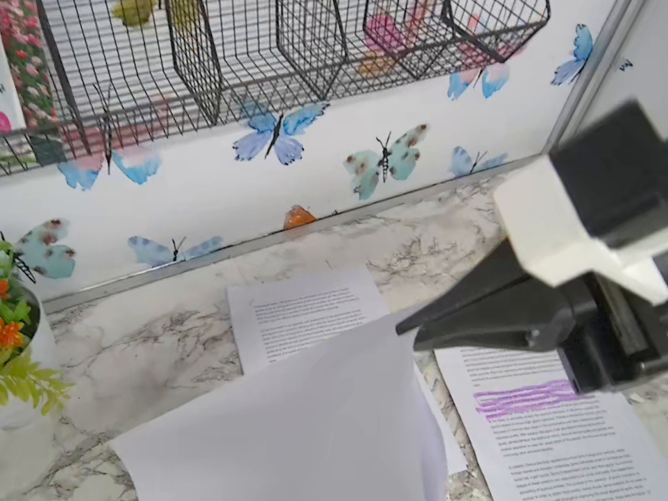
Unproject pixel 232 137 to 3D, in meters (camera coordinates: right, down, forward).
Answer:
(-0.135, -0.135, 0.612)

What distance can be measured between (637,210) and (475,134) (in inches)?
29.42

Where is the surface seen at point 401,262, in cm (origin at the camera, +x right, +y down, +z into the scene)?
(9.6, 2.1, 71.3)

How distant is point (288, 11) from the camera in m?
0.535

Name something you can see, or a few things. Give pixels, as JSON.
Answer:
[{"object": "floppy sheaf", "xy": [284, 493]}]

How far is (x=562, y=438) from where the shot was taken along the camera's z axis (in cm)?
55.2

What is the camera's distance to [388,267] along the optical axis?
2.308 ft

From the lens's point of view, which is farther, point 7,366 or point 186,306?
point 186,306

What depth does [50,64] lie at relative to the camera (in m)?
0.334

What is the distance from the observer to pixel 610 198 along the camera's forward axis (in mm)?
145

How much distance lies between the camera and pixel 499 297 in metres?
0.227

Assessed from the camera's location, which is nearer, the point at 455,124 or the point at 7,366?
the point at 7,366

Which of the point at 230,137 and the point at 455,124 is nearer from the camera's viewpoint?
the point at 230,137

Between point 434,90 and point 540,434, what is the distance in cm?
46.8

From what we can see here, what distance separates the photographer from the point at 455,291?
9.44 inches

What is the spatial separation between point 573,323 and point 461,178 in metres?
0.712

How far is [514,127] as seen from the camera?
2.916ft

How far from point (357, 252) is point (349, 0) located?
30.6 cm
